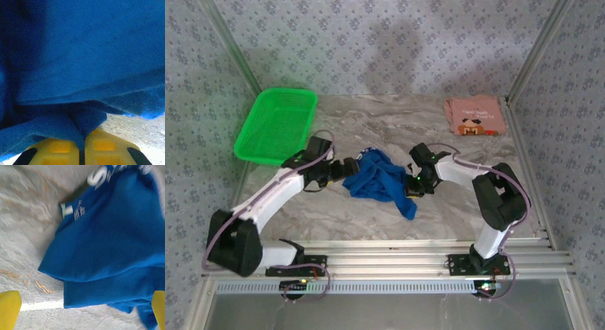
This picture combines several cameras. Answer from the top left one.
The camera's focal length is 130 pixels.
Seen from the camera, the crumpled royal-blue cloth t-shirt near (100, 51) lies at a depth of 2.6 inches.
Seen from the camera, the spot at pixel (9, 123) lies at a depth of 3.3 inches.
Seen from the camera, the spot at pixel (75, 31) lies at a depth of 2.7 inches.
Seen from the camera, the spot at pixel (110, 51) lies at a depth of 2.6 inches.
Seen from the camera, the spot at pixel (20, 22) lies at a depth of 2.9 inches.
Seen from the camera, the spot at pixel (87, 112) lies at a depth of 3.3 inches.
